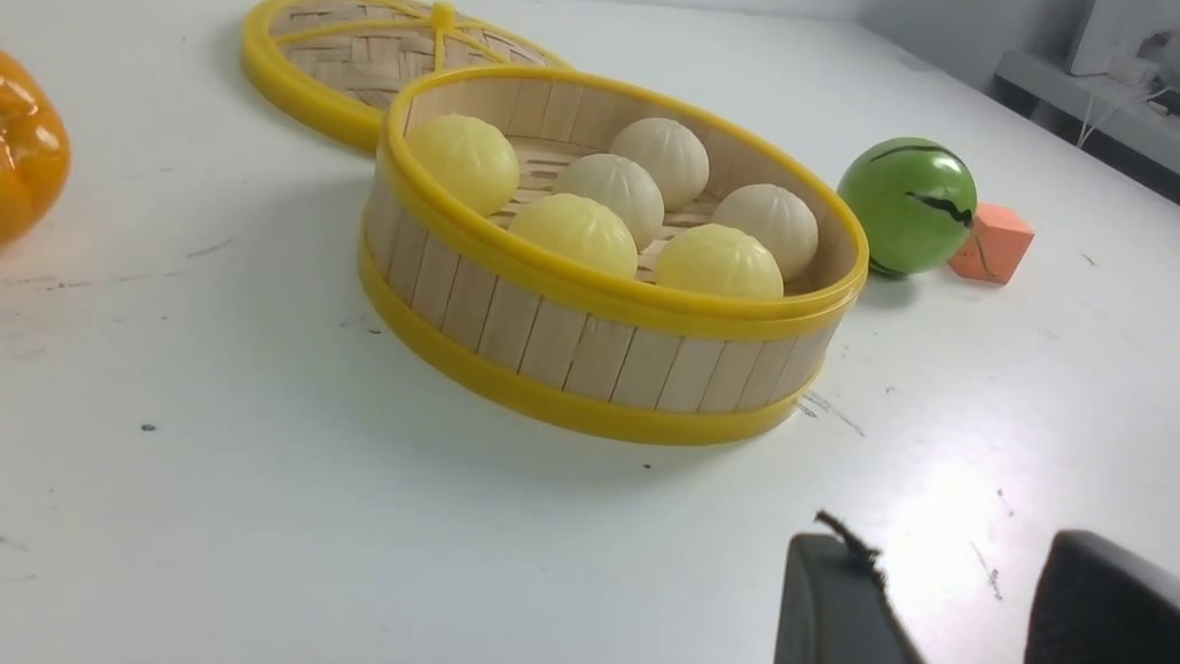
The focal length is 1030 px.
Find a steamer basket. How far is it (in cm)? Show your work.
Location: (625, 358)
Endpoints: (374, 181), (832, 334)
Size in pixels = sqrt((832 - 374)^2 + (334 - 181)^2) = 483 px
Physical size: about 19.7 cm
Distance from the camera = focal length * physical size / size in pixels = 1030 * 19.7 / 483 = 42.0 cm
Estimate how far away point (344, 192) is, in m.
0.505
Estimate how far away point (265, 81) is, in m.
0.557
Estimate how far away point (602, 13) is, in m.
0.893
